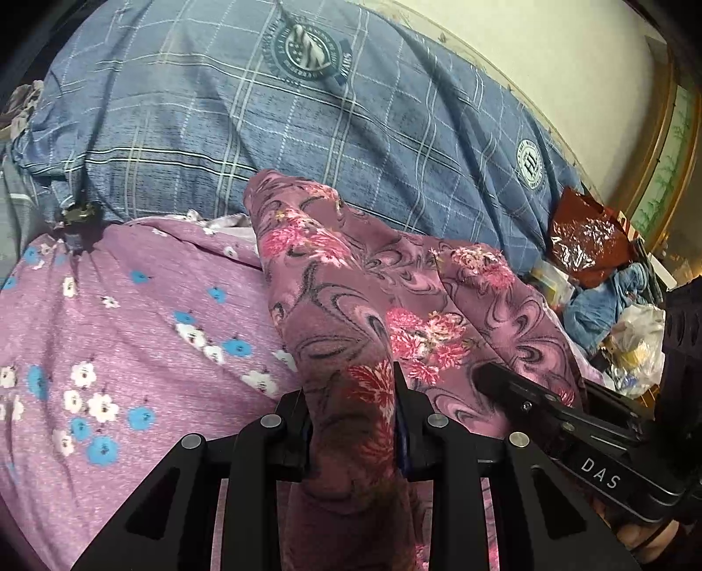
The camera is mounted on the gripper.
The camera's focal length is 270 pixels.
Q: Tell me how much more distant pixel (540, 197) is than pixel (474, 296). Measure in inches. Digits only.
A: 14.2
Q: Please tell me the depth of pixel (381, 178) as seen from the camera. Measure in inches. Digits only.
A: 15.7
Q: From the viewpoint of this shot, is pixel (148, 291) under 20 in away?
A: Yes.
Q: Pixel (486, 204) is how far from the camera? Measure in inches. Digits only.
A: 19.5
Q: Report the depth value at pixel (143, 225). Measure in inches. Digits only.
A: 10.5
Q: Measure pixel (474, 296) to pixel (143, 225), straight line. Measure in inches. Digits only.
A: 15.0
Q: does pixel (387, 169) sit further than 29 in away from the lens
A: No.
Q: Can you estimate how far pixel (540, 197) is from pixel (387, 169)? Measure in inches. Digits only.
A: 18.9
